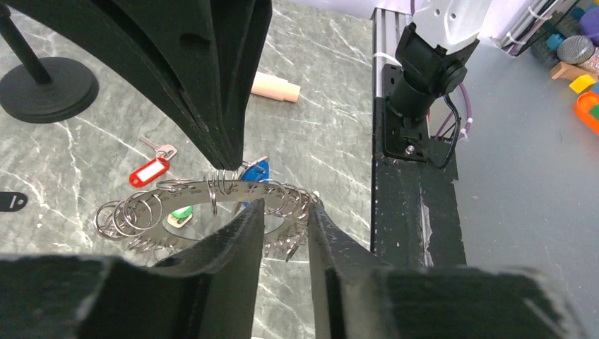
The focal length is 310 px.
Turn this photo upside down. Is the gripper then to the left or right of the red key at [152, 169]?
left

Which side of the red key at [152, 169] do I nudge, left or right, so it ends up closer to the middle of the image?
left

